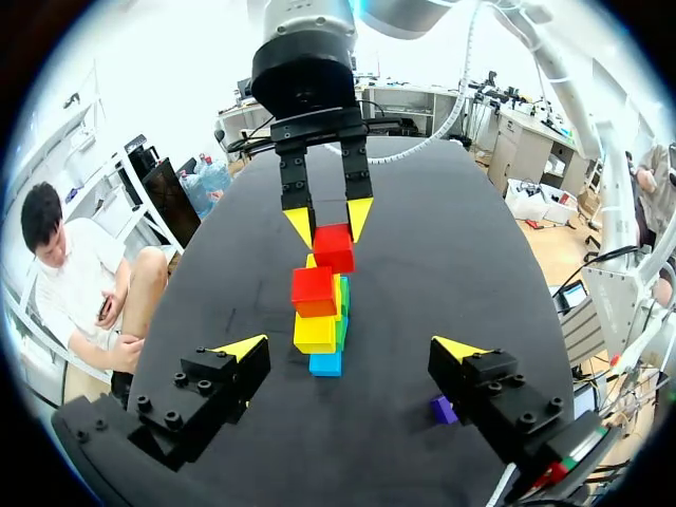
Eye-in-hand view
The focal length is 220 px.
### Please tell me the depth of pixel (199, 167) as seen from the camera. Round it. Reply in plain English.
I'd estimate 165 cm.

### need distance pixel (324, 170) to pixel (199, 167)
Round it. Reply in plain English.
Somewhere around 190 cm.

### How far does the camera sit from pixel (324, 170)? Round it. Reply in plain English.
Close to 52 cm.

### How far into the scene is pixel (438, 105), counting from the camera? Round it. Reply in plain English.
209 cm from the camera.

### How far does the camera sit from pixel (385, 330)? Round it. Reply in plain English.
I'd estimate 26 cm.

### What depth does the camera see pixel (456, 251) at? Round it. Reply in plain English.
The depth is 32 cm.

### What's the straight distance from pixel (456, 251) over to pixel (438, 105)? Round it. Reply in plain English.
Around 274 cm.

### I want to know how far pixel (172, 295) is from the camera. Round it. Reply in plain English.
The camera is 30 cm from pixel (172, 295).

